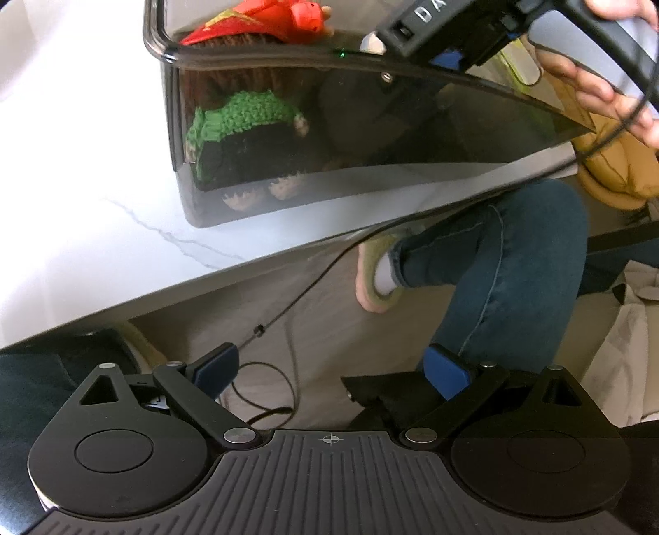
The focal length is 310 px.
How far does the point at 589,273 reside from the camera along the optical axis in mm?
1036

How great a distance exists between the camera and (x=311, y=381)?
0.653 meters

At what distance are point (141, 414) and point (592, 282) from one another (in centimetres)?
155.3

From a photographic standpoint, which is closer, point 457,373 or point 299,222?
point 457,373

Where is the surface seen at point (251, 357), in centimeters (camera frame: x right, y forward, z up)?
(-17.1, 60.3, -17.5)

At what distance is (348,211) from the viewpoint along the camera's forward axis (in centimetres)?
21.1

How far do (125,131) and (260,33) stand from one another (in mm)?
103

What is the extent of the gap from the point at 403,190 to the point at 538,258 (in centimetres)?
19.3

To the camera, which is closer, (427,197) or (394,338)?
(427,197)

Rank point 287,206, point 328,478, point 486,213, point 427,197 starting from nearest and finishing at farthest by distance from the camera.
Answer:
point 328,478
point 287,206
point 427,197
point 486,213

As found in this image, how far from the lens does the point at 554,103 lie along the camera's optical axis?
454 millimetres

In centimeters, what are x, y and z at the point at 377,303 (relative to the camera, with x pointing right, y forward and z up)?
(8.7, 63.1, -6.4)

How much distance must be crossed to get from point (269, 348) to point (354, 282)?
0.231m

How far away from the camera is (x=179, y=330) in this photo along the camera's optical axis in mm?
527

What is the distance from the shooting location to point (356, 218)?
213 mm

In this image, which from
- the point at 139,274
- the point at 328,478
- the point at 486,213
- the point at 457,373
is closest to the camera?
the point at 328,478

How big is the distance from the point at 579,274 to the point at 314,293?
497 millimetres

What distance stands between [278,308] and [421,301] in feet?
1.183

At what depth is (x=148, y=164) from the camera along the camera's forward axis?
15.3cm

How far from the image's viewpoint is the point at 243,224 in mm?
178

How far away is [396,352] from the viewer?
72.2 centimetres

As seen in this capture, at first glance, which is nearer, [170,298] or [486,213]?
[170,298]

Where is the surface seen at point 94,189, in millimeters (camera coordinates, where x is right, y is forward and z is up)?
(-143, 137, 50)
